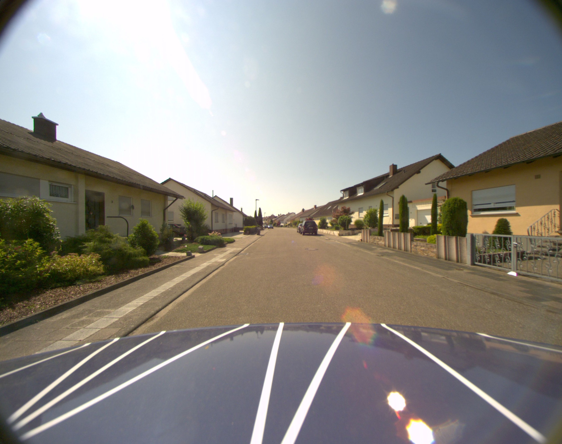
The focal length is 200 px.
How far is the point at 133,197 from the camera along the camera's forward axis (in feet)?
41.0

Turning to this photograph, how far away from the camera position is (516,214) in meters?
8.87

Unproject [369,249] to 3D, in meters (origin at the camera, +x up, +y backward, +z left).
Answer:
(-1.44, -11.09, -4.93)

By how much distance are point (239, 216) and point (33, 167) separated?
132 feet

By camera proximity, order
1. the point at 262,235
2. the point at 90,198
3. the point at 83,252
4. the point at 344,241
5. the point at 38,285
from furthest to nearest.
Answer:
1. the point at 262,235
2. the point at 344,241
3. the point at 90,198
4. the point at 83,252
5. the point at 38,285

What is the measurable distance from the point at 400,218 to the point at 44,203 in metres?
16.7

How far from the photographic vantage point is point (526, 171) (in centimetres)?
854

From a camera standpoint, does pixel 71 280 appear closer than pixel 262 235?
Yes

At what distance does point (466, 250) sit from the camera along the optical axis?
6.58 meters

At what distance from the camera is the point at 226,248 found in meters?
13.2

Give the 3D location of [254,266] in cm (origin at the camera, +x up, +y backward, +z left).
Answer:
(-165, -771, 109)

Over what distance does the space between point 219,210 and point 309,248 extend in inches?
814

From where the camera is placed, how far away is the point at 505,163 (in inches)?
337

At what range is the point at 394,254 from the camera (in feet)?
30.8

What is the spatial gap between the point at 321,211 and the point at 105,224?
4755 centimetres

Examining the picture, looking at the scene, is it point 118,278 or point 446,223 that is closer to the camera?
point 118,278

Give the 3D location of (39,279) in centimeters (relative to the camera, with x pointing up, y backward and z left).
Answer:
(-120, -424, 520)

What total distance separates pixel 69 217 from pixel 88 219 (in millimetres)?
1667

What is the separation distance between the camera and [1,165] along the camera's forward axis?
620cm

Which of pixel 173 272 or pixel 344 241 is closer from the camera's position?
pixel 173 272

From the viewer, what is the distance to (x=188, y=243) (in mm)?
13647

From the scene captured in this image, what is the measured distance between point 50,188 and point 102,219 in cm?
300

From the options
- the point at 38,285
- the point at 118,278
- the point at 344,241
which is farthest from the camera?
the point at 344,241
